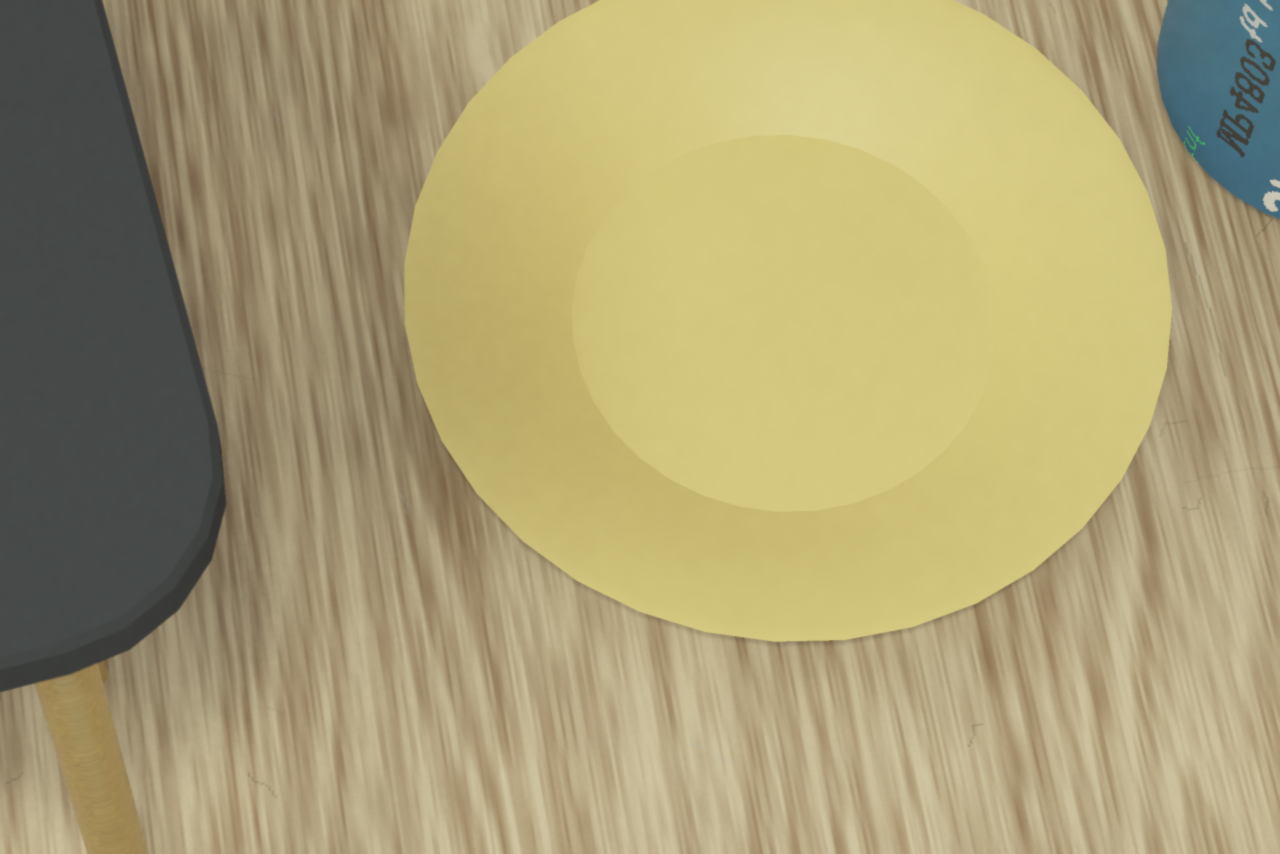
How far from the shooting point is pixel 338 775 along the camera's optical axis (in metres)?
0.740

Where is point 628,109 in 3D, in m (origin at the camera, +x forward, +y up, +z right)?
(0.795, 0.066, -0.002)

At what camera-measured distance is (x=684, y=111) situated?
79.8 cm

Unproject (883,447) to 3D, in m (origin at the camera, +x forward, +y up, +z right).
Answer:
(0.769, -0.004, 0.049)

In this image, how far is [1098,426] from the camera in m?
0.760

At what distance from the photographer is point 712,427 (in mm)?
770

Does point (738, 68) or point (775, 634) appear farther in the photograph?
point (738, 68)

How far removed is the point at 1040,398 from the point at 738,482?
0.208 ft

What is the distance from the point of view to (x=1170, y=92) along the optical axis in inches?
31.39

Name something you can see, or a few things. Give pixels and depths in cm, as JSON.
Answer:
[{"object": "plate", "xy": [787, 308], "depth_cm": 78.2}]

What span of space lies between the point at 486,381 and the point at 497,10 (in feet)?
0.318

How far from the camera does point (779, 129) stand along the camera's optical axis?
2.626 ft

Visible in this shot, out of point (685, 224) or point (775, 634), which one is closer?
point (775, 634)

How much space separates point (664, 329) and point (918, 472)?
6.0 cm

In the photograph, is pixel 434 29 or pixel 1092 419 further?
pixel 434 29

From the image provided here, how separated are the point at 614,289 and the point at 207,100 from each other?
98mm

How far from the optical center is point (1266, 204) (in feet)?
2.592

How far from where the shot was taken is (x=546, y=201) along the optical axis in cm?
78.5
